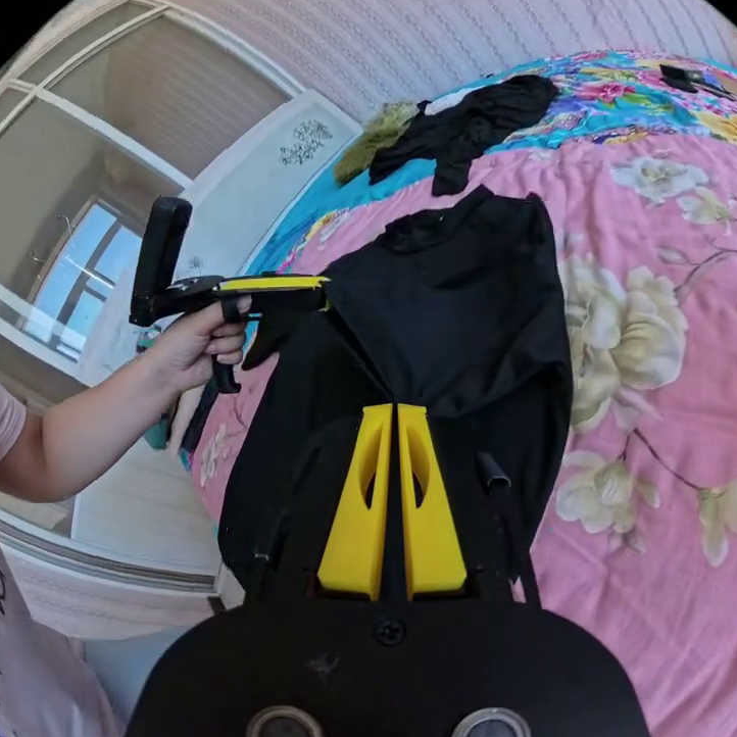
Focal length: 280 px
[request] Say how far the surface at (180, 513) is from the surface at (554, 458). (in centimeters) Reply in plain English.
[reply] Around 186.1 cm.
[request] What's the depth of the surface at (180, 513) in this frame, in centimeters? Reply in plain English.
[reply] The camera is 132.9 cm from the surface at (180, 513).
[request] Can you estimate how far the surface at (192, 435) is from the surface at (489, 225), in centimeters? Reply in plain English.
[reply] Roughly 94.7 cm in a straight line.
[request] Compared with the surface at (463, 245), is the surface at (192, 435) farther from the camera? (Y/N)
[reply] Y.
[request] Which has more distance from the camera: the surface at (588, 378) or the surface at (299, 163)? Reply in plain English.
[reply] I think the surface at (299, 163).
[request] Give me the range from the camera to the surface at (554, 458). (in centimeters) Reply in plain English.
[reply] It's about 18.7 cm away.
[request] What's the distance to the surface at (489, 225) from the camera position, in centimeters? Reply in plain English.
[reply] Somewhere near 34.1 cm.
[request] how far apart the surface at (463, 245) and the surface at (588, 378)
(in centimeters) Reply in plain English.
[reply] 24.7 cm or so.
